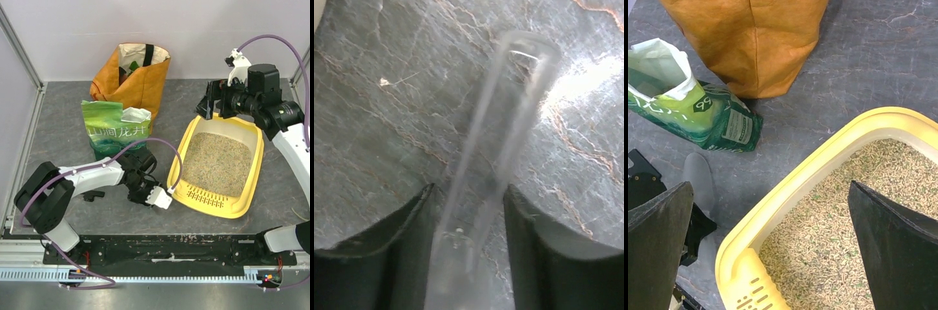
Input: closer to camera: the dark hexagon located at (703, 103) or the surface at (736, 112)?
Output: the dark hexagon located at (703, 103)
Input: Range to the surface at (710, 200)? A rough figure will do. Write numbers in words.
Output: fifty-one centimetres
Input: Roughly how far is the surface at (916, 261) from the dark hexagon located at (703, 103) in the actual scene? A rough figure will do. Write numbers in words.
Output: twenty-nine centimetres
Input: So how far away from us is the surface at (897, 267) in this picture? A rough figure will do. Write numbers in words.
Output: nine centimetres
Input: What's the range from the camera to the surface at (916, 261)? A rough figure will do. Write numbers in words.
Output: eight centimetres
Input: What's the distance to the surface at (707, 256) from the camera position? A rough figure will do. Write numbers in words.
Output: forty-nine centimetres
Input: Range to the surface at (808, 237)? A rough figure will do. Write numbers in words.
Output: forty-two centimetres
